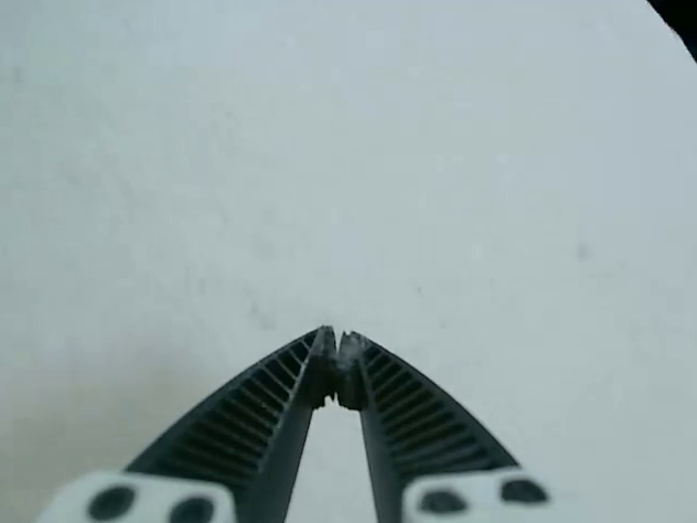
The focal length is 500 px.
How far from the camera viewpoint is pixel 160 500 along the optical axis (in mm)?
75

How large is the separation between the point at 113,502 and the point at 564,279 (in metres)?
0.250

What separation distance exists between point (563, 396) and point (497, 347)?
4.9 cm

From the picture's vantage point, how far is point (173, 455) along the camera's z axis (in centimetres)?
8.8

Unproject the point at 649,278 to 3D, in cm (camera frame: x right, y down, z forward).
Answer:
(17.0, 1.0, 28.7)

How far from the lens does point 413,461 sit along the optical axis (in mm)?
88

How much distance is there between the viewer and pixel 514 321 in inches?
10.27

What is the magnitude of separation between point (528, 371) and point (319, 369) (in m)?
0.172

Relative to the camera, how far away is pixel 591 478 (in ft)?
0.867

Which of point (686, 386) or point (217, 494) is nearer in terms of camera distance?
point (217, 494)

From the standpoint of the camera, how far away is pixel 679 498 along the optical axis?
276 mm

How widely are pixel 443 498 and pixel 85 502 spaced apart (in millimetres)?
53

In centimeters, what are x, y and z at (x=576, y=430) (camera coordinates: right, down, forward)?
(12.1, 9.0, 27.0)

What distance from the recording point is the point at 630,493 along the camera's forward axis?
268 millimetres

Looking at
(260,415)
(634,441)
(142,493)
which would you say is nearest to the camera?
(142,493)

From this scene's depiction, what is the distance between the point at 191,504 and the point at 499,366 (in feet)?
0.677

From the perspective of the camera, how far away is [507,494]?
3.04 inches

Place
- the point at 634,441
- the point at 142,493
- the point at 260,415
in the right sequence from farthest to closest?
the point at 634,441, the point at 260,415, the point at 142,493

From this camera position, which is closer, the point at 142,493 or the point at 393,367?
the point at 142,493

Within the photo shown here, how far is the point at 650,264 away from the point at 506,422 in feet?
0.412

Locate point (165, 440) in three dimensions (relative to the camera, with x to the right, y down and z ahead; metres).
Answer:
(-0.033, 0.033, 0.091)

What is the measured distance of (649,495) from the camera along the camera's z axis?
271 millimetres
